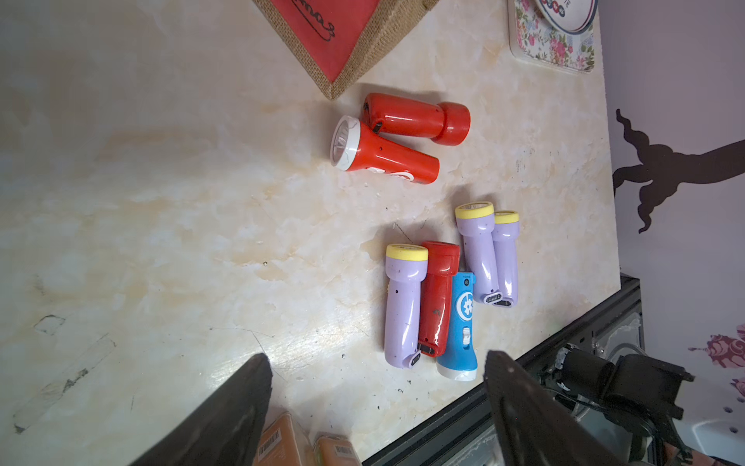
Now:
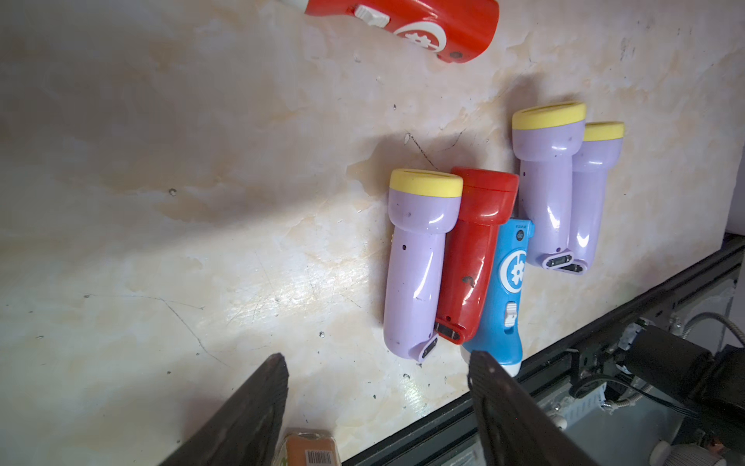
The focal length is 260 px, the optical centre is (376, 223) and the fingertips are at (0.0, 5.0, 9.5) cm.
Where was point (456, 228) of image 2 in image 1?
[427, 279]
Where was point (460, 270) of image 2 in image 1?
[431, 305]
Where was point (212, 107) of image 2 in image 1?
[290, 216]
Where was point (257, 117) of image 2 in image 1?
[313, 220]
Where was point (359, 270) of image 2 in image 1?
[367, 309]
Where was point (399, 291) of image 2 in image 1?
[394, 320]
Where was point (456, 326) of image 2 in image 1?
[432, 344]
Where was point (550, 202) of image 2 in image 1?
[483, 260]
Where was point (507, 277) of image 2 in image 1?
[461, 309]
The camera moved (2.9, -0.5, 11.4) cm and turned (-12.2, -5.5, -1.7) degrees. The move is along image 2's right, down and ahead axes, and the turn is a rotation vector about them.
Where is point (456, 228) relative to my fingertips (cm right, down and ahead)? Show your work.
In image 1: (427, 279)
Lens distortion: small
Corrected for the turn = (427, 279) rotated by (12.2, 5.5, 1.7) degrees = (451, 225)
Shift in x = 451 − 456 = -5 px, too small to triangulate
Depth ≈ 18.3 cm
Right of the camera = (x − centre x) × depth ÷ focal length = (456 − 376) × 18.3 ÷ 260 = 5.6 cm
Down from the camera = (y − centre y) × depth ÷ focal length = (228 − 223) × 18.3 ÷ 260 = 0.4 cm
From the fingertips = (right, down, depth) − fingertips = (5.6, 0.4, 18.3) − (0.0, 5.0, 9.5) = (5.6, -4.6, 8.8) cm
Between the fingers? no
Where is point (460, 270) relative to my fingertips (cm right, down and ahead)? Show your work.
In image 1: (431, 305)
Lens distortion: small, but non-square pixels can throw off triangulation
Depth ≈ 18.4 cm
Right of the camera ≈ 6.0 cm
Down from the camera ≈ 3.1 cm
From the fingertips = (right, down, depth) − fingertips = (6.0, 3.1, 18.4) − (0.0, 5.0, 9.5) = (6.0, -1.9, 8.9) cm
Between the fingers? no
